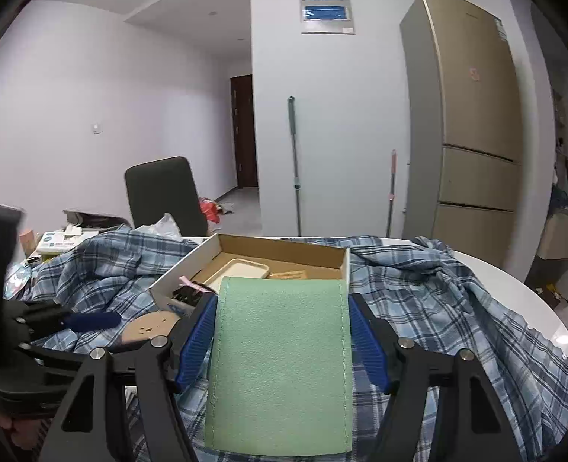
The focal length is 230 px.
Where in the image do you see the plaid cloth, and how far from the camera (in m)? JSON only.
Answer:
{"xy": [448, 305], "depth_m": 0.226}

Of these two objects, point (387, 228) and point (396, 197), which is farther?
point (396, 197)

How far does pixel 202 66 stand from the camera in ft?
8.37

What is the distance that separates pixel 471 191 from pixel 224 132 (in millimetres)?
3647

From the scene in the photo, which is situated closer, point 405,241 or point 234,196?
point 405,241

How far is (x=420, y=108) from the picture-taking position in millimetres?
900

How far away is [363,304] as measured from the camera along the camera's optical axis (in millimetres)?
101

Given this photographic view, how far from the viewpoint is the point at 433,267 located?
278 millimetres

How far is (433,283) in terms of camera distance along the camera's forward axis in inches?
11.16

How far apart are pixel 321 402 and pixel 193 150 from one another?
3.12m

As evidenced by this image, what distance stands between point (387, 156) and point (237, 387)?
1391 millimetres

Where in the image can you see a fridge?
(467, 137)

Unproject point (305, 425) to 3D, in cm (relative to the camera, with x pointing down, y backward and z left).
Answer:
(8.2, -7.0, -1.0)

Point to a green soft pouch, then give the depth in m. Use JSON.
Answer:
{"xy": [281, 364], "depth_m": 0.090}

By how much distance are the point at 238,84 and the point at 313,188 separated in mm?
3340

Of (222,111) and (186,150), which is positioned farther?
(222,111)

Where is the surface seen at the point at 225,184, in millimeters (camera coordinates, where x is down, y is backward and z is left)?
(-784, -3732, 991)

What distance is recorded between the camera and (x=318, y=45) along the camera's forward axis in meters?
1.02

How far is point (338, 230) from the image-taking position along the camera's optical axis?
1.44 m

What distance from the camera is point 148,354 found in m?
0.06

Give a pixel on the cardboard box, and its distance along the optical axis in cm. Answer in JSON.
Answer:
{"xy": [281, 249], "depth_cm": 38.1}
